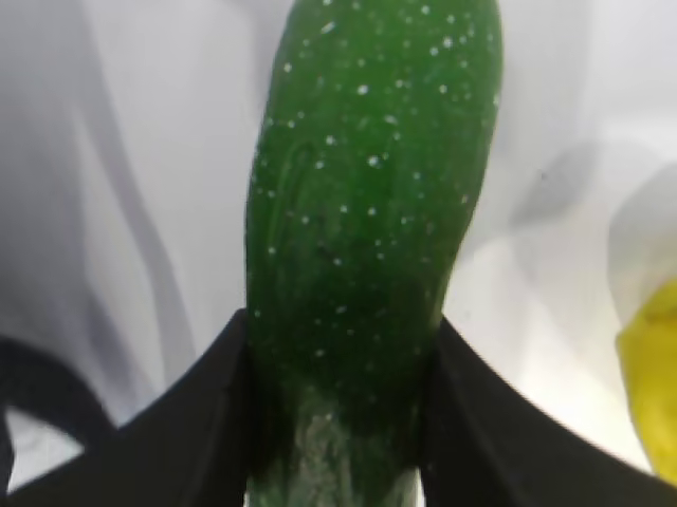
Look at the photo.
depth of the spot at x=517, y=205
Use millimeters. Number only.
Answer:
121
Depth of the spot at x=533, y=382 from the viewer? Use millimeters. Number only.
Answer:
136
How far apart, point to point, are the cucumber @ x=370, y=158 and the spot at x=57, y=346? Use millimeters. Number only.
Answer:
165
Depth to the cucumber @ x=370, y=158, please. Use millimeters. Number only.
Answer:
74
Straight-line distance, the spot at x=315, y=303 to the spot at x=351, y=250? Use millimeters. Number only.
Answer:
11
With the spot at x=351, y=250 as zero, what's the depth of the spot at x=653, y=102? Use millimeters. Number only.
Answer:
30
